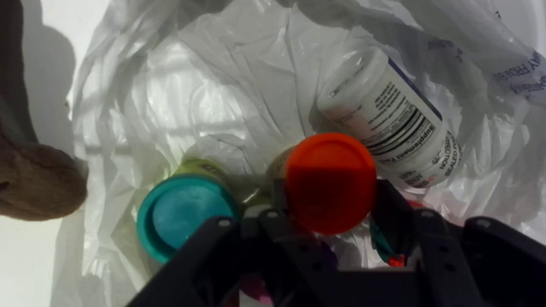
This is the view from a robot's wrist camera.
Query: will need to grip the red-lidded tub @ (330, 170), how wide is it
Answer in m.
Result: ~0.05 m.
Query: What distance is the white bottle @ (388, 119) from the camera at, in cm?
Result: ~16 cm.
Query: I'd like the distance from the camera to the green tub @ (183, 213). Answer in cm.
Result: ~15 cm.
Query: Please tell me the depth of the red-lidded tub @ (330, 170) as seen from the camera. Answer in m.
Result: ~0.16 m.
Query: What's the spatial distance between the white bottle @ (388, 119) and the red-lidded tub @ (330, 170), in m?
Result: ~0.04 m.
